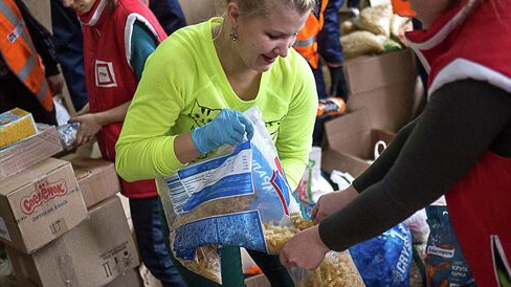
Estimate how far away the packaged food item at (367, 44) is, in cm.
294.1
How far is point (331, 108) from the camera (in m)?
2.734
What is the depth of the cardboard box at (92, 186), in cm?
187.6
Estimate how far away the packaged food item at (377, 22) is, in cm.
301.8
